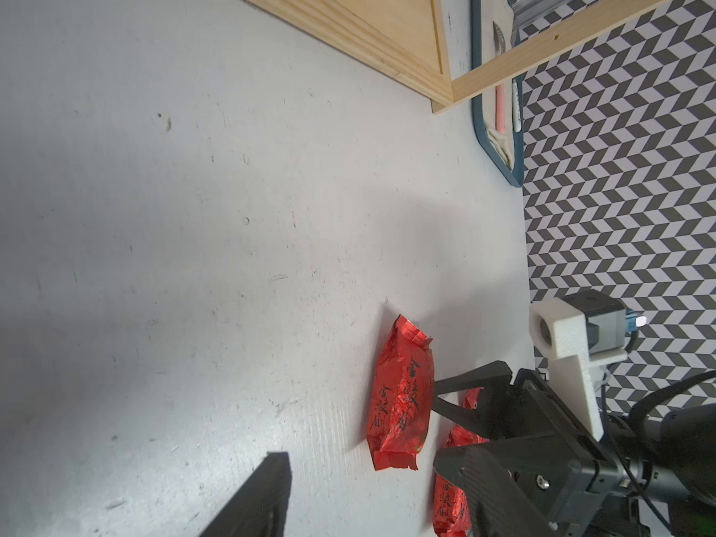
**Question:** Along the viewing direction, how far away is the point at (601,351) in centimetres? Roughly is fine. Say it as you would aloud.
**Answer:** Eighteen centimetres.

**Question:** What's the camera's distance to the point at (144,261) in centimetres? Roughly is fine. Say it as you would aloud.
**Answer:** Twelve centimetres.

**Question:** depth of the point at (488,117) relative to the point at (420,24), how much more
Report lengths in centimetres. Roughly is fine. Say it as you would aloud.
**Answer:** Fifteen centimetres.

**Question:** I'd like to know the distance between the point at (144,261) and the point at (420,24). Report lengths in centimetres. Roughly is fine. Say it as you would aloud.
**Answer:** Twenty-nine centimetres.

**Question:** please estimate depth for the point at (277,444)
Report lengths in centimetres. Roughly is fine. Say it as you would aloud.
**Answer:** Sixteen centimetres.

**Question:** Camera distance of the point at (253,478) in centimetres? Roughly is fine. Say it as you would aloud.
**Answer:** Seven centimetres.

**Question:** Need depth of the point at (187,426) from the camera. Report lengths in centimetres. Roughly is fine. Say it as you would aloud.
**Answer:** Thirteen centimetres.

